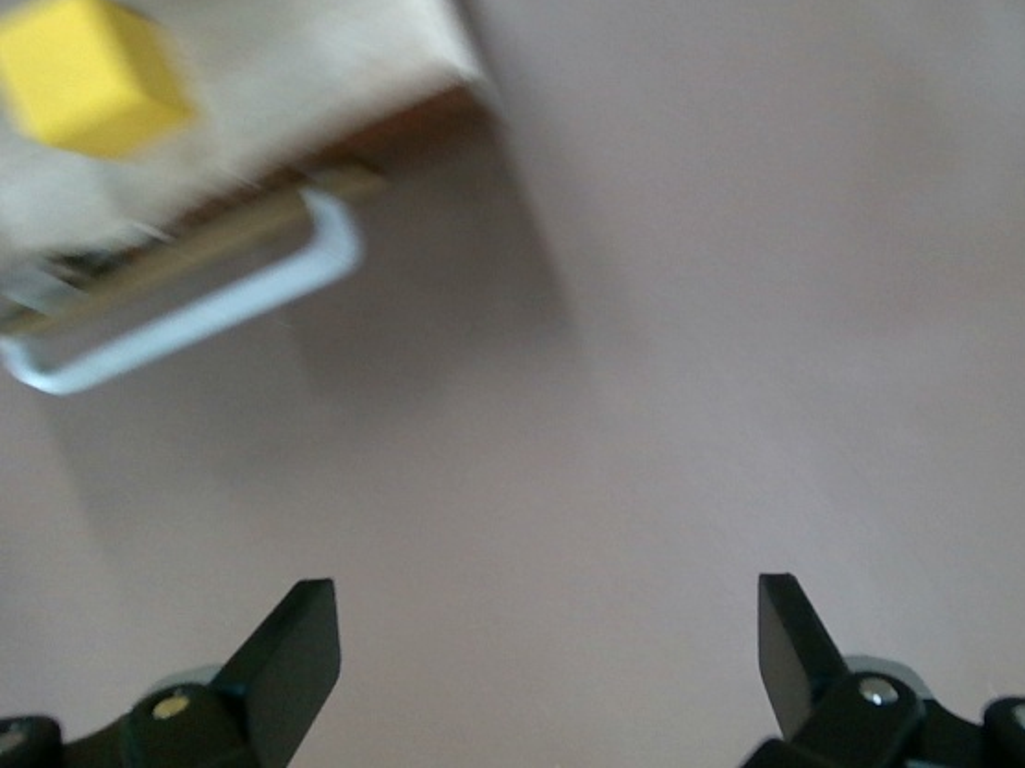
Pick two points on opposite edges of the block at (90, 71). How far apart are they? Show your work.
Actual size ≈ 6.7 cm
Endpoints: (10, 111), (162, 36)
Size in the image = √((162 − 10)² + (111 − 36)²) = 169 px
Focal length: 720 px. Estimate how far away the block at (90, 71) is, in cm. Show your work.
Depth = focal length × actual size ÷ size in the image = 720 × 6.7 ÷ 169 = 28.5 cm
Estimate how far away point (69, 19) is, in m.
0.27
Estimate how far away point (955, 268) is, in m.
0.44
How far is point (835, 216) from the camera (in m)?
0.44
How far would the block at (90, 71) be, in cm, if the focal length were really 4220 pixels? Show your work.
Depth = focal length × actual size ÷ size in the image = 4220 × 6.7 ÷ 169 = 167.3 cm
